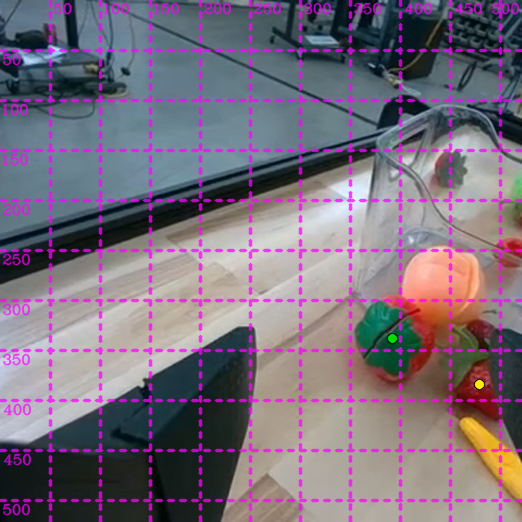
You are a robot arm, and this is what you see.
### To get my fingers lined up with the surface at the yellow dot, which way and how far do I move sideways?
0.076 meters right

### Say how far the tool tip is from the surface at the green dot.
0.158 meters

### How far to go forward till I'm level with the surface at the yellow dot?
0.138 meters

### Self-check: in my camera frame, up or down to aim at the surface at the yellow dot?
down

